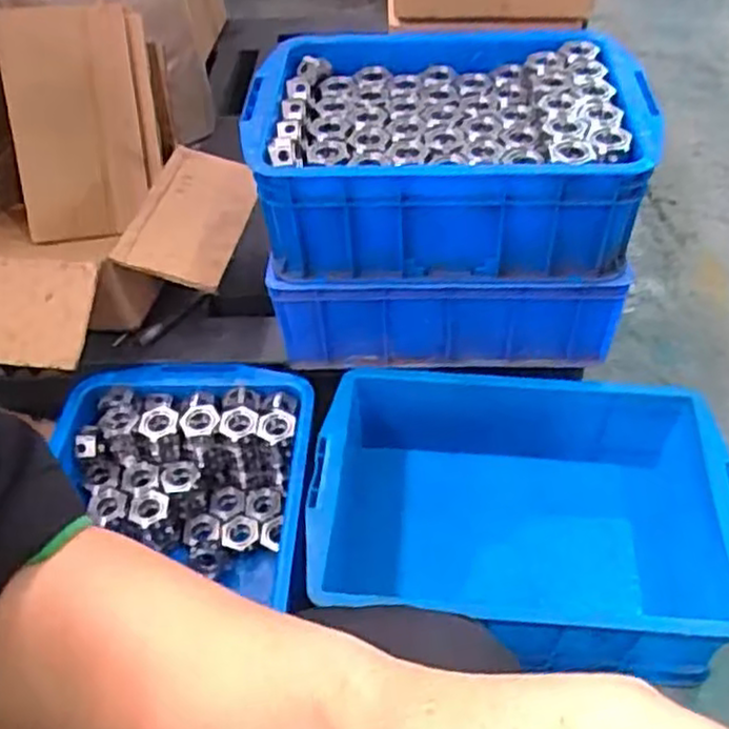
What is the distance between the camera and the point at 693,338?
1.181 meters

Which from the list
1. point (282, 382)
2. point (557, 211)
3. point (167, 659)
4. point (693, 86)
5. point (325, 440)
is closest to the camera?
point (167, 659)

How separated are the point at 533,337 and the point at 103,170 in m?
0.619

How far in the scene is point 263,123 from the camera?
0.807 meters

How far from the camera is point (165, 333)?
0.991 m

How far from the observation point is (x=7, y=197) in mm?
1116

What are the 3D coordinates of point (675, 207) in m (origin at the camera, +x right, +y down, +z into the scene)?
(0.596, -0.300, 1.397)

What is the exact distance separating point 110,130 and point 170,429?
0.408 metres

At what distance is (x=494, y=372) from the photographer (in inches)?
36.68

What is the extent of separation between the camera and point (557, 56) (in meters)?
0.871

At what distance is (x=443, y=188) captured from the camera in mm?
738

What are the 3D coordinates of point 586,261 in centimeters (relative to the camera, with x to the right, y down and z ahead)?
(23.9, -11.1, 79.0)

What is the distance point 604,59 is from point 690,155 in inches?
32.20

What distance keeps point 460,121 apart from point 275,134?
0.700 ft

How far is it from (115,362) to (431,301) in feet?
1.384

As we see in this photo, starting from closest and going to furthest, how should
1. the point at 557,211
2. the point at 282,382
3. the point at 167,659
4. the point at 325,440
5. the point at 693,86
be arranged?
1. the point at 167,659
2. the point at 557,211
3. the point at 325,440
4. the point at 282,382
5. the point at 693,86

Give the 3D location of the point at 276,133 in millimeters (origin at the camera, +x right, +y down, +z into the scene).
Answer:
(-94, -247, 797)

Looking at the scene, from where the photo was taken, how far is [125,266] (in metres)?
0.926

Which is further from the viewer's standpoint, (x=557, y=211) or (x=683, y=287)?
(x=683, y=287)

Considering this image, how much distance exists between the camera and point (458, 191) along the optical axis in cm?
74.0

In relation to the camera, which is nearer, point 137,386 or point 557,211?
point 557,211

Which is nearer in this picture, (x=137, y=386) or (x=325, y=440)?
(x=325, y=440)

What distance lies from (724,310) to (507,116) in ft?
1.943
